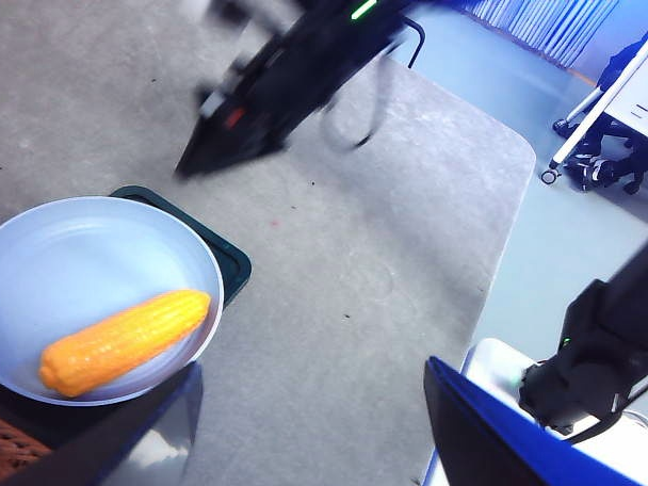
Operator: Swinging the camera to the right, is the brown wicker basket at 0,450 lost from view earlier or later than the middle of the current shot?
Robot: Earlier
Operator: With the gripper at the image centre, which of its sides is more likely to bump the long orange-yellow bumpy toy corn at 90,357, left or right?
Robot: Left
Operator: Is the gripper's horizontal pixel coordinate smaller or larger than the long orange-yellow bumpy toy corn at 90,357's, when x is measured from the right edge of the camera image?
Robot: Smaller
